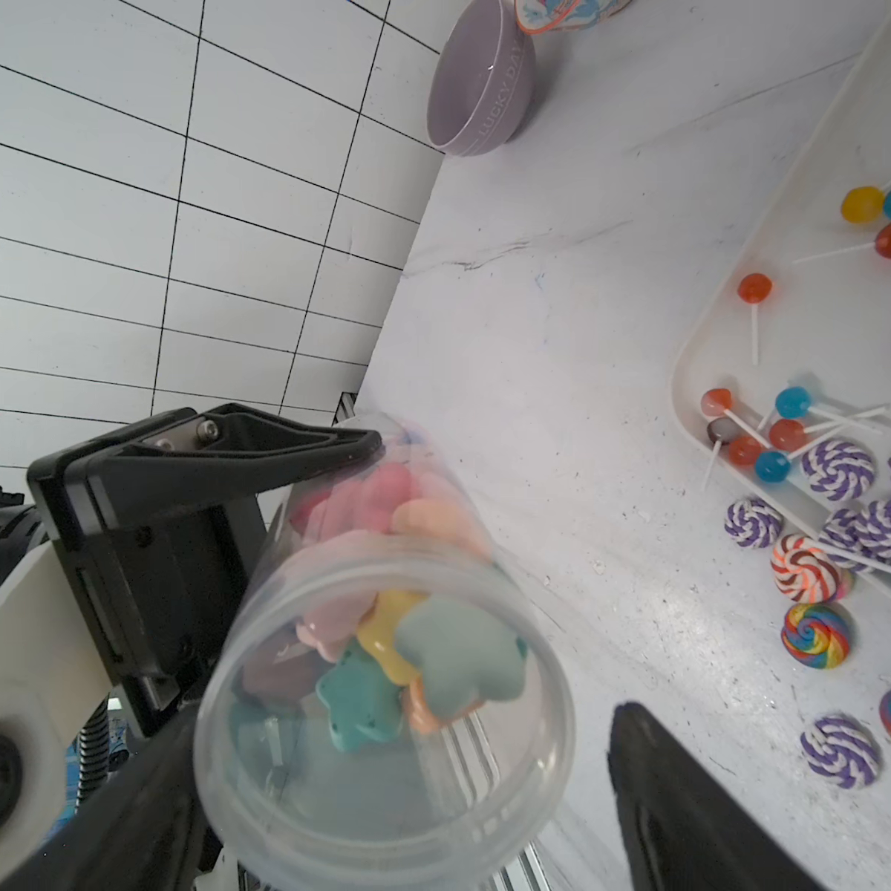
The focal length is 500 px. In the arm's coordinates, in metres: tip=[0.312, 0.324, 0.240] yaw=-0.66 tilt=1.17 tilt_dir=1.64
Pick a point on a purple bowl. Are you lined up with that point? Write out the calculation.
Purple bowl: at (464, 134)
Going straight down, the gripper lands at: (419, 729)
Offset right in the image ~ -0.170 m, after correcting for the viewing angle (in raw pixels, the point is right of the landing spot)
Offset up in the image ~ 0.378 m
Image right, in the arm's axes = (cos(yaw), sin(yaw)) = (cos(-0.66), sin(-0.66)) = (0.790, -0.613)
Image up, in the arm's axes = (-sin(yaw), cos(yaw)) = (0.613, 0.790)
Move = offset right * image right + offset up * image up = -0.170 * (0.790, -0.613) + 0.378 * (0.613, 0.790) = (0.097, 0.403) m
Target = tip + move = (0.312, 0.324) + (0.097, 0.403) = (0.409, 0.727) m
Distance to move = sqrt(0.097**2 + 0.403**2) = 0.415 m
Lined up (within 0.02 m)? 0.415 >= 0.02, so no
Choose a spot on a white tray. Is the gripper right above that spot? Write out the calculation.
White tray: at (840, 307)
Going straight down, the gripper lands at: (419, 729)
Offset right in the image ~ 0.022 m
Offset up in the image ~ 0.144 m
Image right, in the arm's axes = (cos(yaw), sin(yaw)) = (cos(-0.66), sin(-0.66)) = (0.790, -0.613)
Image up, in the arm's axes = (-sin(yaw), cos(yaw)) = (0.613, 0.790)
Move = offset right * image right + offset up * image up = 0.022 * (0.790, -0.613) + 0.144 * (0.613, 0.790) = (0.106, 0.100) m
Target = tip + move = (0.312, 0.324) + (0.106, 0.100) = (0.418, 0.424) m
Distance to move = sqrt(0.106**2 + 0.100**2) = 0.146 m
Lined up (within 0.02 m)? 0.146 >= 0.02, so no
